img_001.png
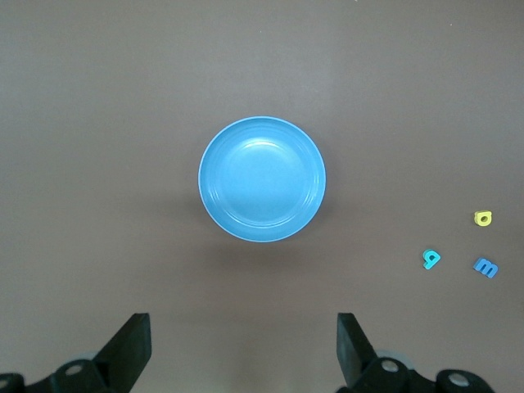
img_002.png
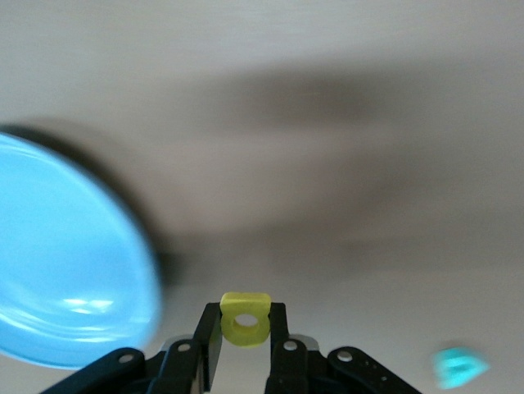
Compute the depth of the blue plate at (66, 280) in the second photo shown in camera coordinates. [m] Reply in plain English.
The blue plate at (66, 280) in the second photo shown appears at a camera distance of 0.246 m.
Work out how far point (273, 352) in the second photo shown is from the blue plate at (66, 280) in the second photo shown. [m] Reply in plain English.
The segment joining point (273, 352) in the second photo shown and the blue plate at (66, 280) in the second photo shown has a length of 0.204 m.
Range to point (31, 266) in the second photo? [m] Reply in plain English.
Seen from the camera, point (31, 266) in the second photo lies at a depth of 0.245 m.
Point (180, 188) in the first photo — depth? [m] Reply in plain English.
Looking through the camera, point (180, 188) in the first photo is about 0.522 m away.
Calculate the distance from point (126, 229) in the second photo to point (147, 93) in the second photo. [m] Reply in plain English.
A string stretched from point (126, 229) in the second photo to point (147, 93) in the second photo would measure 0.087 m.
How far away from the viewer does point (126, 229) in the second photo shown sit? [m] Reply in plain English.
The picture puts point (126, 229) in the second photo shown at a depth of 0.205 m.
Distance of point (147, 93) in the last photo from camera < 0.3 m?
yes
